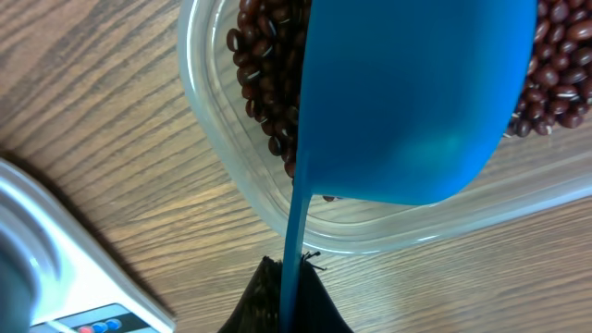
- Work out whether pixel (185,232) or pixel (541,169) is the more distant one.
- In terms of distance to the camera, between pixel (185,232) and pixel (541,169) the larger belongs to pixel (185,232).
- Okay, pixel (234,207) versus pixel (277,104): which one's closer to the camera?
- Pixel (234,207) and pixel (277,104) differ in depth, and the closer of them is pixel (277,104).
- Need depth of pixel (491,215) from the camera. Roughly is fine.
- The depth at pixel (491,215) is 0.19m.
- Give an estimate of the distance between pixel (234,207) and pixel (449,243). Roughly is fine.
- Taking depth into account, pixel (234,207) and pixel (449,243) are 0.15m apart.
- What's the z-distance of pixel (449,243) from the camera? Roughly is fine.
- Looking through the camera, pixel (449,243) is about 0.21m away.
- How far is pixel (590,194) from where the picture was taken? Roughly is fine.
- Pixel (590,194) appears at a camera distance of 0.18m.
